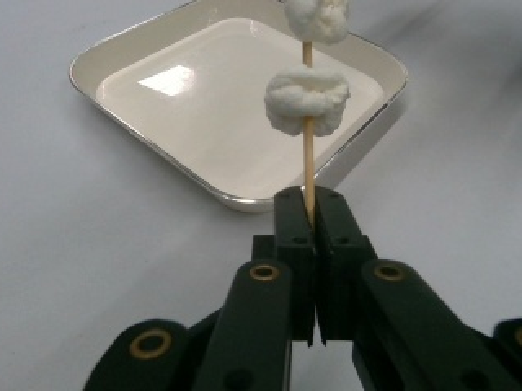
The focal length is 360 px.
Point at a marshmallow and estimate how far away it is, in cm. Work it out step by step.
Location: (305, 90)
Opposite edges: (267, 95), (342, 107)
Span in pixels = sqrt((342 - 267)**2 + (107 - 95)**2) = 76 px
Physical span ~ 2.1 cm
Depth = focal length * physical span / span in pixels = 360 * 2.1 / 76 = 9.9 cm
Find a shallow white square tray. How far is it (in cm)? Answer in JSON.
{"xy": [176, 75], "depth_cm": 21.6}
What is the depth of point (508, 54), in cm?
26.5
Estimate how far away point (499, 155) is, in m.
0.20
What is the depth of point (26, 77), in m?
0.21
